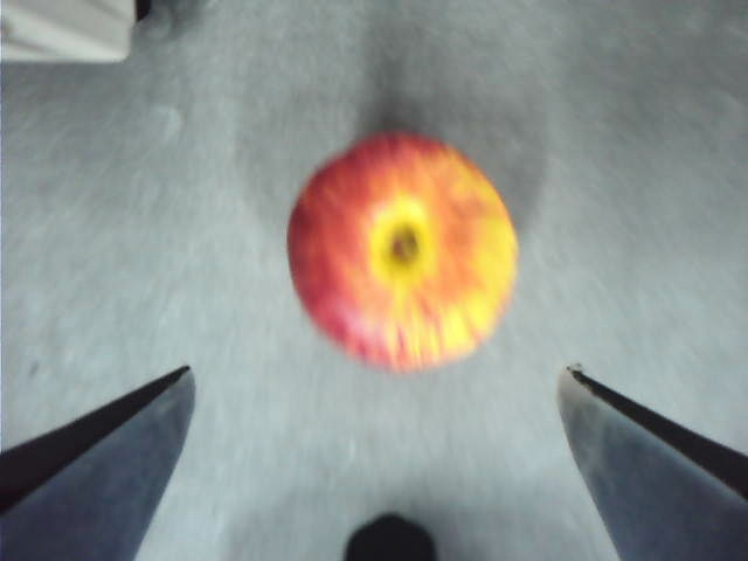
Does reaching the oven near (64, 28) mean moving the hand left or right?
left
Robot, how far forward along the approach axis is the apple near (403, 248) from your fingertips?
3.2 centimeters
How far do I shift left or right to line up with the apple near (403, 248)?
right: 0.6 centimeters
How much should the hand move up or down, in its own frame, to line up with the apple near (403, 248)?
up: 2.5 centimeters
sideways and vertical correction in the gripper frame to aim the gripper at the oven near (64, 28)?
left: 9.9 centimeters / up: 8.6 centimeters
